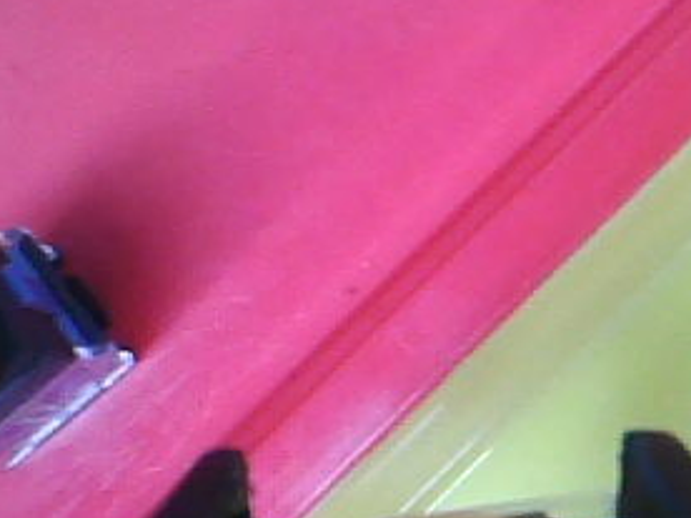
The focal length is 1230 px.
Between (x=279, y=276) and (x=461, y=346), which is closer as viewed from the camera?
(x=461, y=346)

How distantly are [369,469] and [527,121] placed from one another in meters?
0.071

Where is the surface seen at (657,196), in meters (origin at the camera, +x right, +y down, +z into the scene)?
(0.053, -0.011, 0.206)

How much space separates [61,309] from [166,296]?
0.024 meters

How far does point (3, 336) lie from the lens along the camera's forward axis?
0.206 meters

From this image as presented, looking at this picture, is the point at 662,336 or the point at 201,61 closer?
the point at 662,336

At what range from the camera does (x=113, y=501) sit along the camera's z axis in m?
0.236

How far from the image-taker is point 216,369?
23.5cm

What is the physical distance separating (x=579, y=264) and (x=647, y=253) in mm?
23

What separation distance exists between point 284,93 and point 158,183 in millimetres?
30

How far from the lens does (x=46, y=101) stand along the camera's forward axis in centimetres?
25.1

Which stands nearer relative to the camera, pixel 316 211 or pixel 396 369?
pixel 396 369

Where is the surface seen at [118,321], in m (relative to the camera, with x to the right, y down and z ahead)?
(-0.043, 0.012, 0.241)

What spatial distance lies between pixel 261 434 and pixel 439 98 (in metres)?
0.071

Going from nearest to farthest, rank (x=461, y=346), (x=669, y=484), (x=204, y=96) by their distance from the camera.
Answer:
(x=669, y=484)
(x=461, y=346)
(x=204, y=96)

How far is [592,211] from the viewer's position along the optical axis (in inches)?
7.73

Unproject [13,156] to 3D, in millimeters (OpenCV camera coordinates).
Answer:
(-66, -21, 251)

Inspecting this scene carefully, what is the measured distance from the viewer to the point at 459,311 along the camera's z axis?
198 mm

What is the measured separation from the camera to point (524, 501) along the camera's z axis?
0.222m

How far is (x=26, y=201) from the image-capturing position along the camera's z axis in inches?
9.80

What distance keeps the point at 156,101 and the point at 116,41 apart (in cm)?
1.6

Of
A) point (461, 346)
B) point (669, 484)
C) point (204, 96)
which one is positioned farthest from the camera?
point (204, 96)

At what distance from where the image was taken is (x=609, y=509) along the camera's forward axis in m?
0.219
